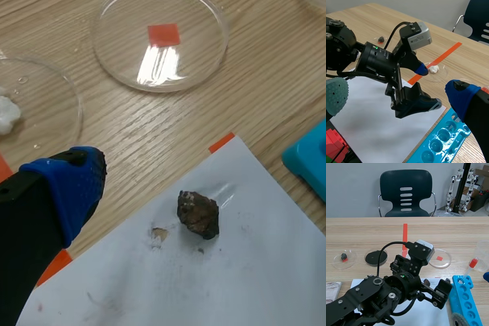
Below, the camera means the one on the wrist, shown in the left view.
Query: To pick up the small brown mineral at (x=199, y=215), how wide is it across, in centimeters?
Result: 2.1 cm
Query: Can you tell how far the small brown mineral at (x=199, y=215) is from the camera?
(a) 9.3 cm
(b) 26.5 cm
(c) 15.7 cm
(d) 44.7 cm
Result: (c) 15.7 cm
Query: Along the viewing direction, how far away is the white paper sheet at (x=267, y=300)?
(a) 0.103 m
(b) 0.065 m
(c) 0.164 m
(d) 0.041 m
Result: (c) 0.164 m
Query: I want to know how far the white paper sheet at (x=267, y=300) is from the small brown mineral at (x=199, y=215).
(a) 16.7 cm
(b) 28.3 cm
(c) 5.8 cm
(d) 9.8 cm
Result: (c) 5.8 cm
